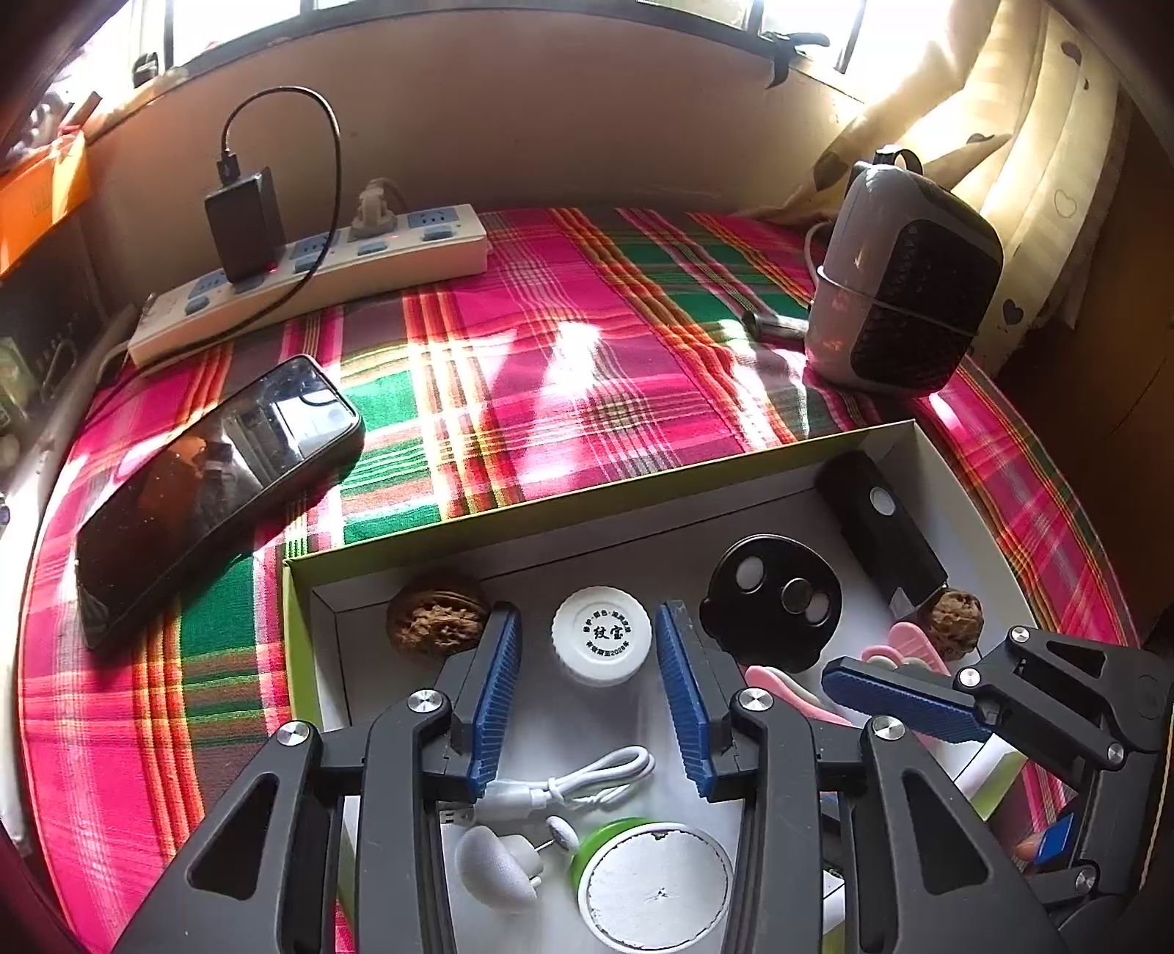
- Would the white power strip mostly fit inside a crop of the image's left half?
(a) yes (b) no
- (a) yes
- After rotating the photo 90 degrees clockwise, is the white power strip higher or lower than the white round cap located at (602, 635)?
(a) higher (b) lower
- (a) higher
- Which direction should the white round cap located at (602, 635) be nudged, left or right, to bring it sideways toward the black phone in the picture?
(a) right (b) left
- (b) left
- Suppose each object is pasted where the other one was. Is the grey heater now to the left or right of the black phone?
(a) left (b) right
- (a) left
- The grey heater would fall on which page of a book spread, left or right, if the image is printed as-is?
(a) right (b) left
- (a) right
- Which side of centre would the black disc appear on in a copy of this photo wrongly mirrored left-to-right once, right or left?
(a) left (b) right
- (a) left
